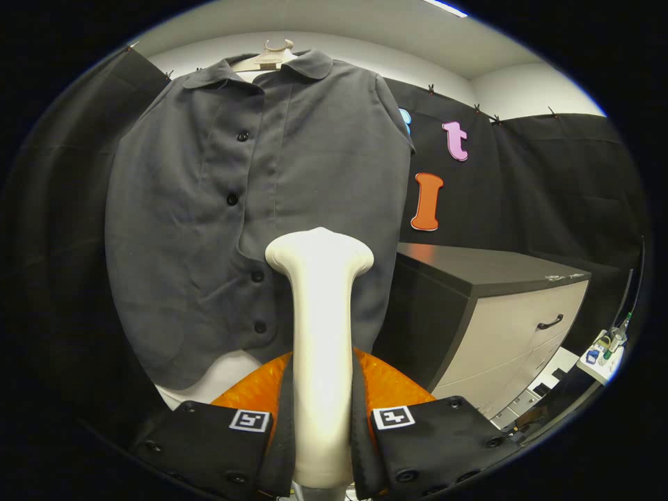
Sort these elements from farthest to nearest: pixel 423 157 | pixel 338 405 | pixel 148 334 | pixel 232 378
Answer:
pixel 423 157 > pixel 232 378 > pixel 148 334 > pixel 338 405

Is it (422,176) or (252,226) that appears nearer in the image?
(252,226)

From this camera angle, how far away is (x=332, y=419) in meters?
0.078

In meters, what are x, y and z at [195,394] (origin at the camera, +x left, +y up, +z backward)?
(0.237, -0.283, -0.260)

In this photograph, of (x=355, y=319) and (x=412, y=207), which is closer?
(x=355, y=319)

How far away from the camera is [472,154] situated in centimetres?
105.4

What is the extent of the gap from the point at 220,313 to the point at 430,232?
1.046 metres

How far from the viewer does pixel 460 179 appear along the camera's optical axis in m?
1.057

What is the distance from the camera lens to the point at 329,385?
95 millimetres

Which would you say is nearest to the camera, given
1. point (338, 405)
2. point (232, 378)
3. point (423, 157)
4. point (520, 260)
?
point (338, 405)

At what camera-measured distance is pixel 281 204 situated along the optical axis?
0.265 m

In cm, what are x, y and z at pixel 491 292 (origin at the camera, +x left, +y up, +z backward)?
(-18.3, -5.3, -21.4)

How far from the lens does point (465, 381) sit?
0.852 feet

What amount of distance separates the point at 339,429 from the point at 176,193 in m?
0.320

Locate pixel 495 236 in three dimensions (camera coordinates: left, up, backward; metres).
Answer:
(-0.983, 0.106, -1.138)

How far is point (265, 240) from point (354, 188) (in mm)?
132

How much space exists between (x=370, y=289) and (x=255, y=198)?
0.638 feet

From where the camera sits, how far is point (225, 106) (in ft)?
0.772

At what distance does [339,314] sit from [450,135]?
136.5 cm

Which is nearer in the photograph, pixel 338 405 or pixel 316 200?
pixel 338 405

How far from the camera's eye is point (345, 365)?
0.109 m

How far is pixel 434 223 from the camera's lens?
3.499 ft

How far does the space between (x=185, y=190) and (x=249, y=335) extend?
0.234 meters
